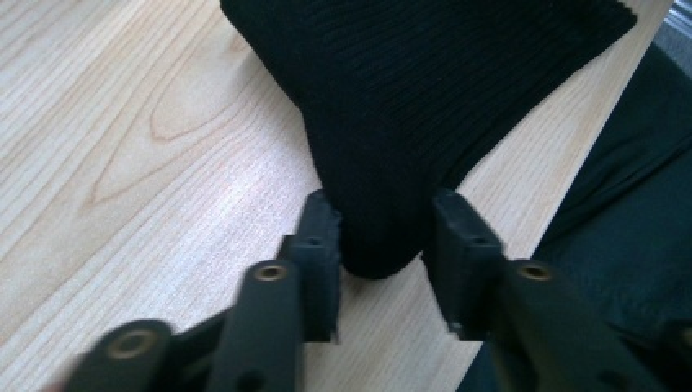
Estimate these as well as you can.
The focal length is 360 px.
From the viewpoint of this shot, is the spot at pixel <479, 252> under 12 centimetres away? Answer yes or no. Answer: yes
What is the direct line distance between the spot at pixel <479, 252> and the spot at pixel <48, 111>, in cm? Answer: 14.1 centimetres
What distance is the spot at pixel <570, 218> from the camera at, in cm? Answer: 20.4 centimetres
